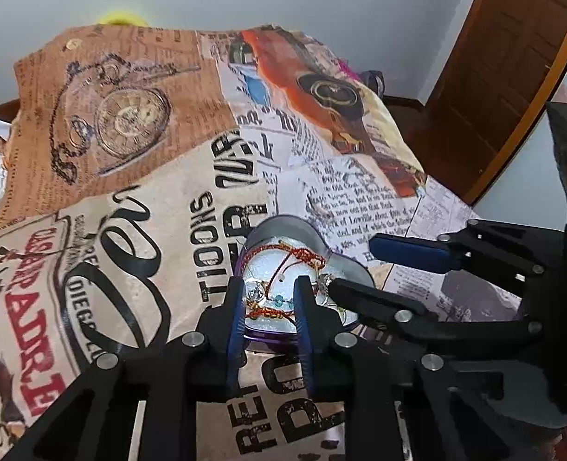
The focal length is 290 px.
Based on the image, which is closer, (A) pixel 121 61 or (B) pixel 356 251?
(B) pixel 356 251

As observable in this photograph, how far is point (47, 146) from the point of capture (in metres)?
0.32

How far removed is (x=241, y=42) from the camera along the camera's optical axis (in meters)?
0.58

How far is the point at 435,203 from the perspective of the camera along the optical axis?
1.040ft

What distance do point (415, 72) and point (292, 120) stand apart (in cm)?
187.2

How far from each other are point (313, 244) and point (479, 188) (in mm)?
1225

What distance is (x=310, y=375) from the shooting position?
7.7 cm

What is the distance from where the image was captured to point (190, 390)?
6.4cm

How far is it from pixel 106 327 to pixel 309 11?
1.51m

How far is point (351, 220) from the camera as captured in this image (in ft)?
0.87

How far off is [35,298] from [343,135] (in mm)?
546

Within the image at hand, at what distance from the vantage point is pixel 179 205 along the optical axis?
24.4cm

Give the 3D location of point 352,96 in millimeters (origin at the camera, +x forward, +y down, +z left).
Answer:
(575, -297, -158)

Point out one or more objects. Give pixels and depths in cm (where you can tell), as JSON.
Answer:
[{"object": "bed cover", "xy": [122, 249], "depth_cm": 20.8}, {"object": "red string bracelet", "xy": [299, 256]}]

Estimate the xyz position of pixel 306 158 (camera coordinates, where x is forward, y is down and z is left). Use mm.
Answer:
(362, -94, -30)

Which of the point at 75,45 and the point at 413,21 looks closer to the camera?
the point at 75,45

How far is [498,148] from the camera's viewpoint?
1390 mm
